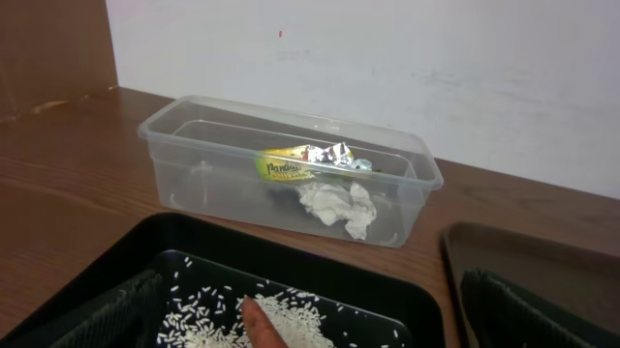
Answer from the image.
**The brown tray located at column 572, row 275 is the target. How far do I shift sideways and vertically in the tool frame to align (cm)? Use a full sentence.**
To center the brown tray located at column 572, row 275 on the tool axis, the gripper moves 31.0cm right and 19.9cm down.

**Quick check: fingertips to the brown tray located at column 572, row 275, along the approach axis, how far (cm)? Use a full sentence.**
Depth-wise, along the approach, the brown tray located at column 572, row 275 lies in front of the fingers by 21.1cm.

